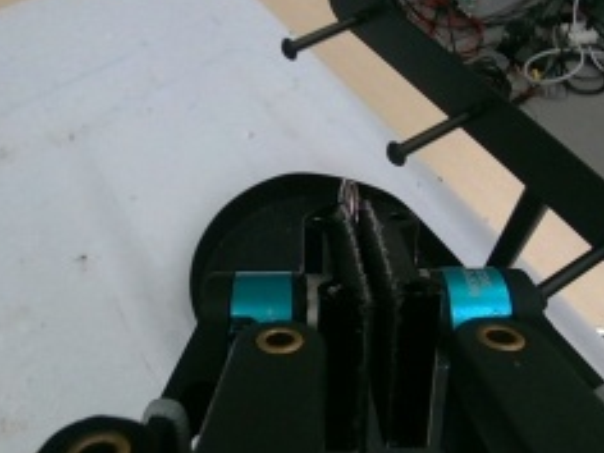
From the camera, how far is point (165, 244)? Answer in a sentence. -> The z-distance from the camera to point (165, 244) is 39.0cm.
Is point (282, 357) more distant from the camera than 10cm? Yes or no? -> No.
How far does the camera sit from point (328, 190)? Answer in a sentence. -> The distance between the lens and point (328, 190) is 39.2cm.
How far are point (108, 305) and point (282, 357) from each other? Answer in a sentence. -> distance from point (108, 305) to point (282, 357) is roughly 32.6cm
